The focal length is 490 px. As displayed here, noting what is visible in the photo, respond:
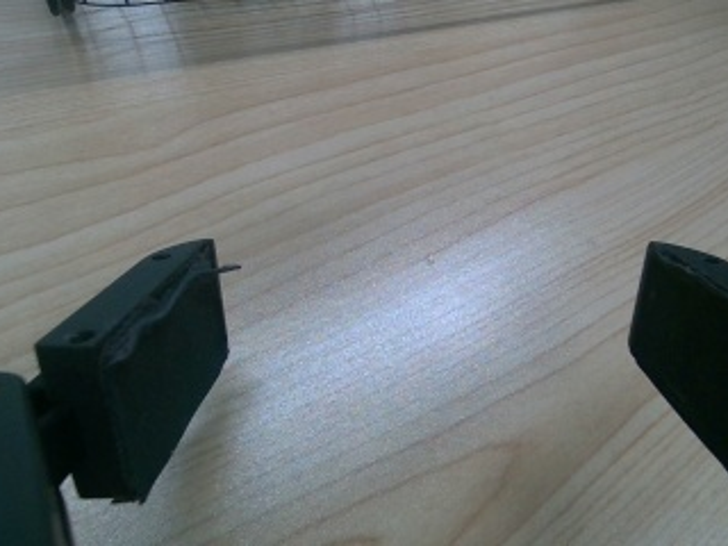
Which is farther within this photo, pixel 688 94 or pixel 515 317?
pixel 688 94

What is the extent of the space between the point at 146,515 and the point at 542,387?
0.310ft

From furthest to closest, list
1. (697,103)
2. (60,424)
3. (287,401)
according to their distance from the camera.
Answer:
(697,103) > (287,401) > (60,424)

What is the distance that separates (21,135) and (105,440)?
118mm

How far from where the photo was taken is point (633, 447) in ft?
0.391

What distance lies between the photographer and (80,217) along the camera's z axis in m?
0.134

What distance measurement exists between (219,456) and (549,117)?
165 millimetres

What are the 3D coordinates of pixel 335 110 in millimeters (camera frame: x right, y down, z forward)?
(-9, -56, 171)

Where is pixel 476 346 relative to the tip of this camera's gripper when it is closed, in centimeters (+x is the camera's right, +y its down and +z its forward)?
(1.2, 1.3, 1.7)

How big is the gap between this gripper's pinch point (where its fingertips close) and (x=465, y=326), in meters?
0.024

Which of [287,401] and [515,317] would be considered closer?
[287,401]

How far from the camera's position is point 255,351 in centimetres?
12.1

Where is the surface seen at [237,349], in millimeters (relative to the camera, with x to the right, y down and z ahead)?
(-30, 18, 120)

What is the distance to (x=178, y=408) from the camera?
8.3 cm

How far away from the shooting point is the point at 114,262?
0.128 meters

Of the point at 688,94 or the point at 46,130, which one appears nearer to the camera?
the point at 46,130

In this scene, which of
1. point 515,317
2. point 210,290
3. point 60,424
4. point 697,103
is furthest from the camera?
point 697,103

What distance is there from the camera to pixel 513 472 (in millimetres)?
112

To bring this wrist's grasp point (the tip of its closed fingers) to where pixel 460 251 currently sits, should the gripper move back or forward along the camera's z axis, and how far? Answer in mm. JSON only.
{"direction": "forward", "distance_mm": 34}

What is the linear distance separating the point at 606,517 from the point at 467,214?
9.0 cm

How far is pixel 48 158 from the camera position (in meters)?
0.143

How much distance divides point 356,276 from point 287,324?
0.92 inches

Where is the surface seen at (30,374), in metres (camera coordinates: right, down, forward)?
(-0.072, 0.022, 0.111)

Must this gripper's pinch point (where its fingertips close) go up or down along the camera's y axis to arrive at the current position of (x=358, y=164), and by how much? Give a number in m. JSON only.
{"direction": "up", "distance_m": 0.041}

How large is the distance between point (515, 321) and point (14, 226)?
0.133 meters

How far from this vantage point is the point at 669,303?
85 millimetres

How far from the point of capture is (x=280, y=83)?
0.175m
